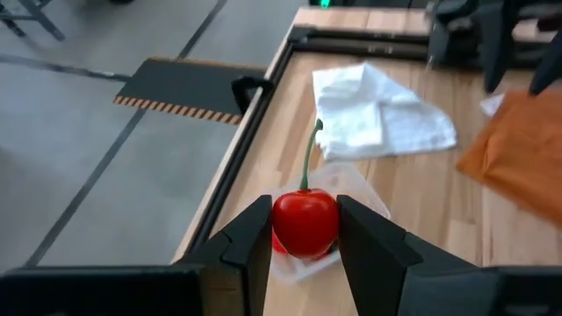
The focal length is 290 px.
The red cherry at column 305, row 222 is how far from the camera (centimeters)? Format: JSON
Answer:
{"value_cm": 9.1}
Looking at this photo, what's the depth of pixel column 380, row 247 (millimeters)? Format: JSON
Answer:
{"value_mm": 68}
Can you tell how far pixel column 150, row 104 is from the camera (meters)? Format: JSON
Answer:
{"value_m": 2.011}
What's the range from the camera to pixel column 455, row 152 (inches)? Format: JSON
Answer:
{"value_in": 19.2}
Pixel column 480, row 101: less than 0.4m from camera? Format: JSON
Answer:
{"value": false}
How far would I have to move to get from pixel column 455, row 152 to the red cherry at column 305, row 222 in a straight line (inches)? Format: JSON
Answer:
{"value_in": 19.4}
